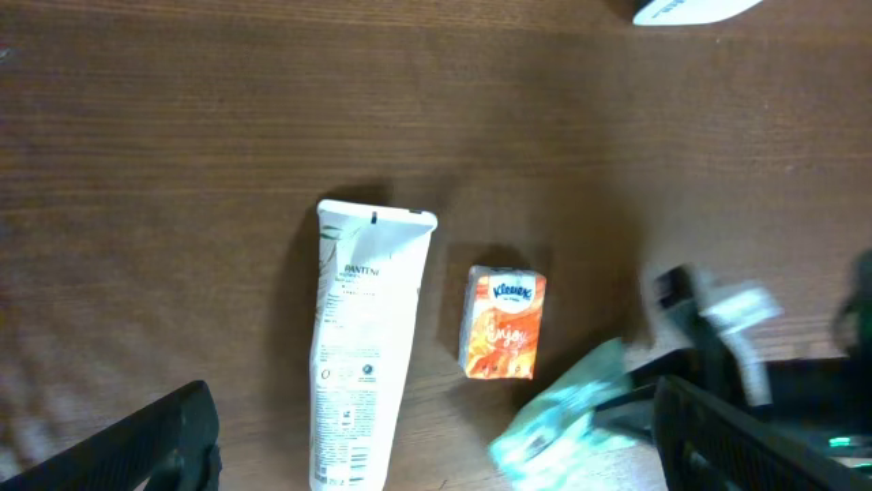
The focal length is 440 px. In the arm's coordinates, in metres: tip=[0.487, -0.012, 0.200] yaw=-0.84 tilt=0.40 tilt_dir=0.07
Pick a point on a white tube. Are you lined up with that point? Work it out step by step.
White tube: pixel (374, 236)
Spot straight below the gripper: (360, 261)
Error right in the image ≈ 0.009 m
Error up in the image ≈ 0.015 m
Image right, in the arm's axes = (cos(yaw), sin(yaw)) = (cos(-0.84), sin(-0.84)) = (0.667, -0.745)
Image up, in the arm's axes = (-sin(yaw), cos(yaw)) = (0.745, 0.667)
Move = error right · image right + error up · image up = 0.009 · (0.667, -0.745) + 0.015 · (0.745, 0.667) = (0.017, 0.003) m
Target = tip + move = (0.487, -0.012) + (0.017, 0.003) = (0.504, -0.009) m
Length of the move = √(0.017² + 0.003²) = 0.017 m
Lined up (within 0.02 m)? 0.017 < 0.02, so yes
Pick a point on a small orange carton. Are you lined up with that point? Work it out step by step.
Small orange carton: pixel (504, 291)
Spot straight below the gripper: (360, 261)
Error right in the image ≈ 0.096 m
Error up in the image ≈ -0.024 m
Image right, in the arm's axes = (cos(yaw), sin(yaw)) = (cos(-0.84), sin(-0.84)) = (0.667, -0.745)
Image up, in the arm's axes = (-sin(yaw), cos(yaw)) = (0.745, 0.667)
Move = error right · image right + error up · image up = 0.096 · (0.667, -0.745) + (-0.024) · (0.745, 0.667) = (0.046, -0.088) m
Target = tip + move = (0.487, -0.012) + (0.046, -0.088) = (0.533, -0.100) m
Length of the move = √(0.046² + (-0.088)²) = 0.099 m
Lined up (within 0.02 m)? 0.099 ≥ 0.02, so no
